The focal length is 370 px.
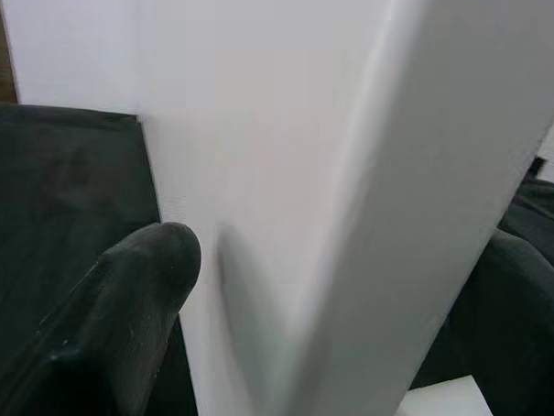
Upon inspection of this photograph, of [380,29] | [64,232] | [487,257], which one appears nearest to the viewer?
[380,29]

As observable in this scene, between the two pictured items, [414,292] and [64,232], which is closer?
[414,292]

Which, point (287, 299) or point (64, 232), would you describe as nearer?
point (287, 299)

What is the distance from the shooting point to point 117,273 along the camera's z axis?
65 mm

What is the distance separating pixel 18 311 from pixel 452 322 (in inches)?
8.30

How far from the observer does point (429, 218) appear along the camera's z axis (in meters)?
0.062

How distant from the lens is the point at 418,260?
0.066 m

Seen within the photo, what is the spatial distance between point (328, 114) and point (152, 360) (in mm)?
55

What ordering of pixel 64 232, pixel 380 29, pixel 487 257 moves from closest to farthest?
1. pixel 380 29
2. pixel 487 257
3. pixel 64 232

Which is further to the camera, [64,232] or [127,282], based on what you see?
[64,232]

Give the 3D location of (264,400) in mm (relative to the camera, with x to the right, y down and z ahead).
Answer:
(-3, 44, 84)

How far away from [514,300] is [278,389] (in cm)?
4.9

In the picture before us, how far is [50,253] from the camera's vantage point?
0.239 metres

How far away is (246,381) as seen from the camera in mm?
94

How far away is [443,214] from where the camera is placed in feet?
0.204

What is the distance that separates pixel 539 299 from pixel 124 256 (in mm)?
74

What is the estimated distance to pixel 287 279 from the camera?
0.238ft

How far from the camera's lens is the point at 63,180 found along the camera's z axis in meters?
0.334

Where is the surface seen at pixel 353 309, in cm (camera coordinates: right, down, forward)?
(1.4, 1.8, 6.8)

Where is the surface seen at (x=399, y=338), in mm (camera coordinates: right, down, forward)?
(25, 26, 75)

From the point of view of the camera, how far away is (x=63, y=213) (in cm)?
28.5

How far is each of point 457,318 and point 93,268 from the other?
0.075 m

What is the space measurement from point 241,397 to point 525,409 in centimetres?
6.5
